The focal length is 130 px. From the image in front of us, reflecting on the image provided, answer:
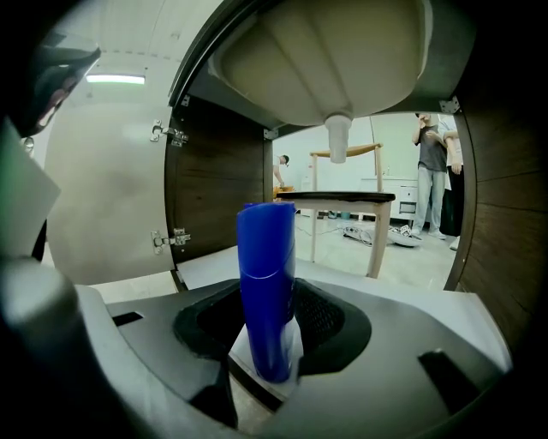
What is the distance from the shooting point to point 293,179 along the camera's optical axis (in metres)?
3.269

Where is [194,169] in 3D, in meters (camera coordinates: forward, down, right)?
(0.321, -0.135, -0.224)

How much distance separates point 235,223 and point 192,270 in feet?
0.713

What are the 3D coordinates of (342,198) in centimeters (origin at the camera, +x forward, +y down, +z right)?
(31.4, -4.8, 18.3)

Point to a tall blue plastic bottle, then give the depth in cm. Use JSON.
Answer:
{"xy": [267, 256], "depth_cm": 7.2}

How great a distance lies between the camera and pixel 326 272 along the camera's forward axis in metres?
0.283

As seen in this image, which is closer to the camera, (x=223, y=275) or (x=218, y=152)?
(x=223, y=275)

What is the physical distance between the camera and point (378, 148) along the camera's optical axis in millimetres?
444

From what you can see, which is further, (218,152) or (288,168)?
(288,168)

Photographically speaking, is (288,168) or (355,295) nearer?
(355,295)

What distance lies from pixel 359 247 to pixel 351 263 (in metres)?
0.307

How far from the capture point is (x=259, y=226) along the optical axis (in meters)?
0.072

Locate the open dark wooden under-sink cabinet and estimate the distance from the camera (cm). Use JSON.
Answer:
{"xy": [217, 198], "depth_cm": 38.9}

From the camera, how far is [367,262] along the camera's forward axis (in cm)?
67.7

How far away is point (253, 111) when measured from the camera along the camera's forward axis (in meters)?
0.394

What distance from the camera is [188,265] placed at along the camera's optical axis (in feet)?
0.980

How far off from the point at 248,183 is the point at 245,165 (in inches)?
2.73

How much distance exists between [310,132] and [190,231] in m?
3.426

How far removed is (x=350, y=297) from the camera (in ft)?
0.630
